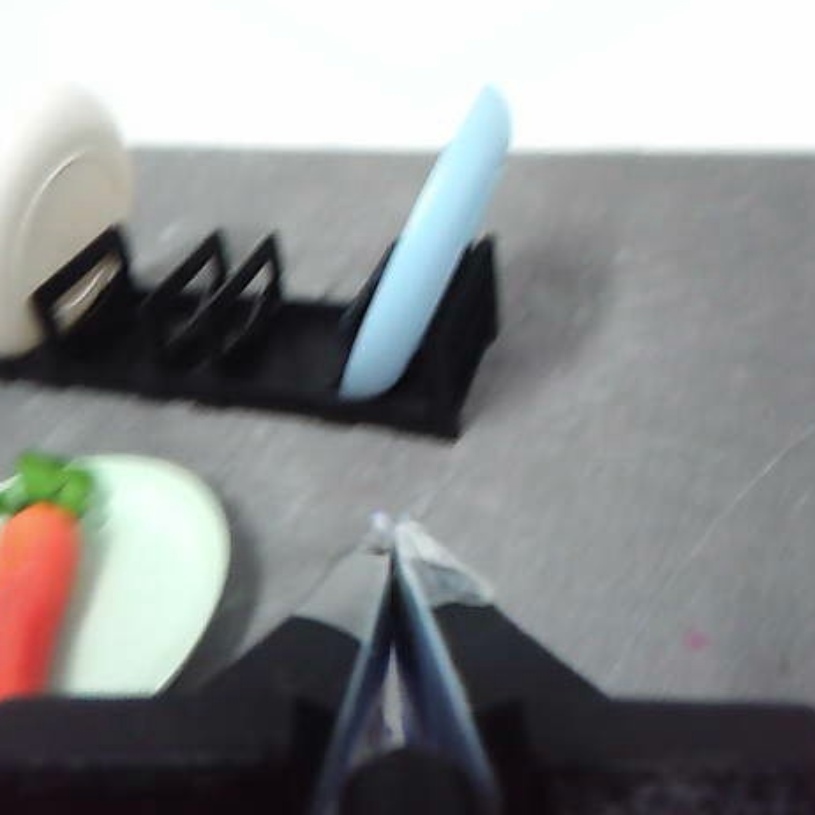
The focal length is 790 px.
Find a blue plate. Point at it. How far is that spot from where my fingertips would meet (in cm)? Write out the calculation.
Where the fingertips would meet: pixel (394, 542), depth ≈ 13.4 cm
Blue plate: pixel (426, 240), depth ≈ 38.4 cm
Ahead = object depth - fingertip depth = 38.4 - 13.4 = 25.0 cm
Right of the fingertips ≈ 1.5 cm
Down from the fingertips ≈ -9.8 cm
Distance = √(ahead² + right² + down²) = √(25.0² + 1.5² + (-9.8)²) = 26.9 cm
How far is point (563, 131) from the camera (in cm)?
77.5
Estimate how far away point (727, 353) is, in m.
0.517
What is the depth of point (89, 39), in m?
0.875
